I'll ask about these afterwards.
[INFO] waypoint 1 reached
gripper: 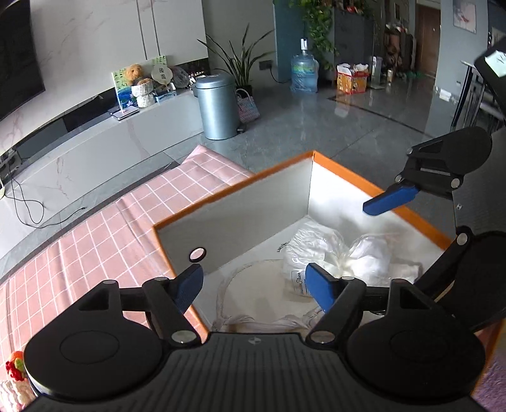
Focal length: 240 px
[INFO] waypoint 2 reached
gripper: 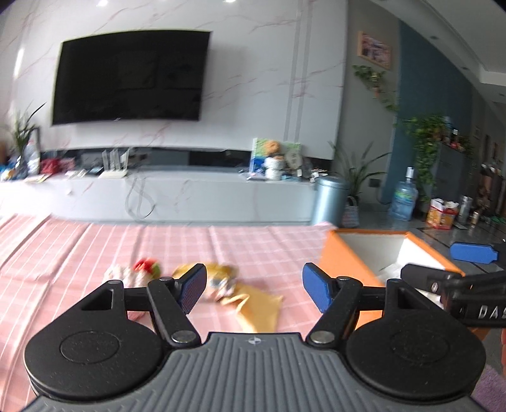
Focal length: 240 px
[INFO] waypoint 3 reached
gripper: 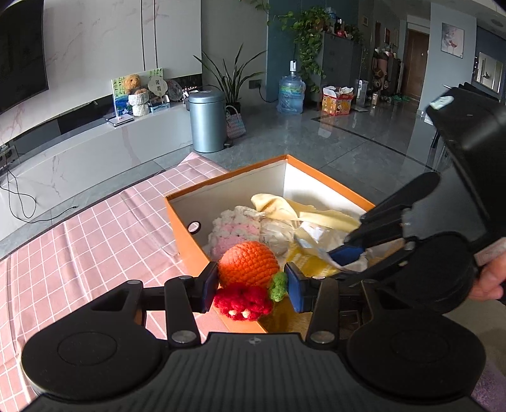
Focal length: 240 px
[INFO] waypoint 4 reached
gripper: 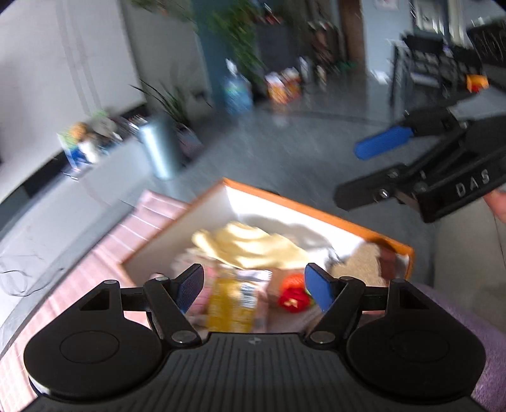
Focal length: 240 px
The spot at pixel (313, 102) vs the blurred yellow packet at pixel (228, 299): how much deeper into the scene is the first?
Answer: 205.6 centimeters
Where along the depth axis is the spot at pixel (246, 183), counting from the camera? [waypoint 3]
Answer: 35.2 centimeters
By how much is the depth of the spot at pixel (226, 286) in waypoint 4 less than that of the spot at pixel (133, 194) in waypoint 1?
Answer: 20.4 centimeters
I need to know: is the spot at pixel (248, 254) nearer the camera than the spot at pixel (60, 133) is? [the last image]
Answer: yes
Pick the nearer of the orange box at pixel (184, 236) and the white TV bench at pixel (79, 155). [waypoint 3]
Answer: the orange box
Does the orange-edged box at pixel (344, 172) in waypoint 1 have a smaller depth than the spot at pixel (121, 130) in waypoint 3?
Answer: yes
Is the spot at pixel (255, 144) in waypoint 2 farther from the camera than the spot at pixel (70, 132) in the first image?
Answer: yes
